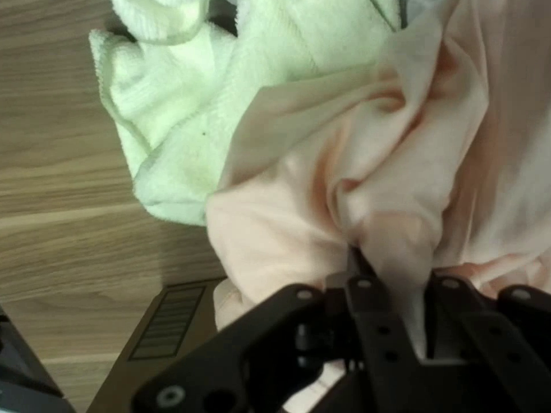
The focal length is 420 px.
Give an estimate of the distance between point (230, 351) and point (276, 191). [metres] Around 0.072 meters.
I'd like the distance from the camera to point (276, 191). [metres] Around 0.156 meters.
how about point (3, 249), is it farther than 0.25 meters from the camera Yes.
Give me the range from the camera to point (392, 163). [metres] Around 0.146 meters.
